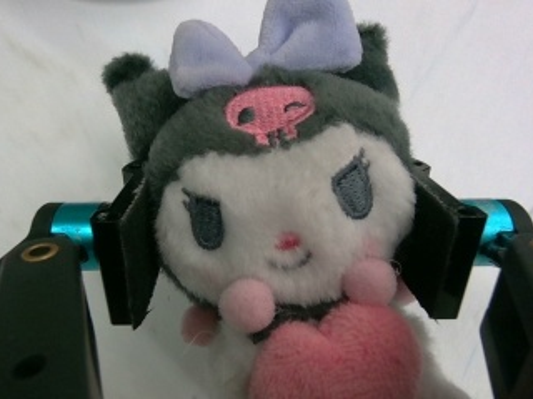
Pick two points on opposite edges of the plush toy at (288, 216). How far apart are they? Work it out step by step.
True span ≈ 5.9 cm
Edge pixels: (159, 246), (412, 188)
Span in the image = √((412 - 159)² + (246 - 188)²) = 260 px
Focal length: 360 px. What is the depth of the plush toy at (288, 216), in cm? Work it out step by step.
Distance from the camera = focal length · true span / span in the image = 360 · 5.9 / 260 = 8.2 cm
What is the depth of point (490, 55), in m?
0.204
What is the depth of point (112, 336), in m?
0.133
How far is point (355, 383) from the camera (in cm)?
6.3
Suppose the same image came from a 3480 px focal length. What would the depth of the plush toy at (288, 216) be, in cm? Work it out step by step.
Distance from the camera = focal length · true span / span in the image = 3480 · 5.9 / 260 = 79.0 cm
